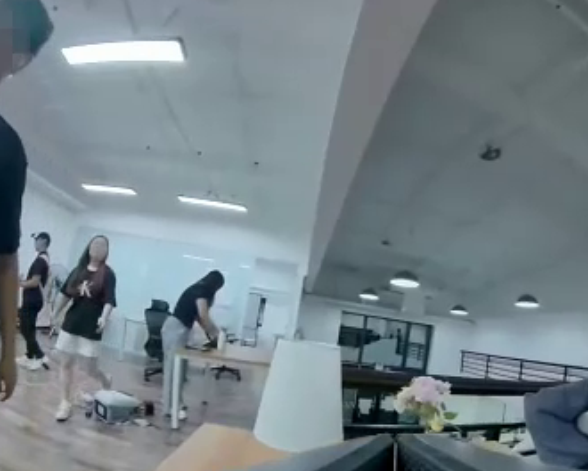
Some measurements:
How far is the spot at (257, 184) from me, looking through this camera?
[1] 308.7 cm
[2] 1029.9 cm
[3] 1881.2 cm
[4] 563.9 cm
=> [4]
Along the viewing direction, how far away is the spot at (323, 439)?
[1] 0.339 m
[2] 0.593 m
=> [1]
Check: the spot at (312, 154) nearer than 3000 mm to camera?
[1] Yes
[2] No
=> [2]
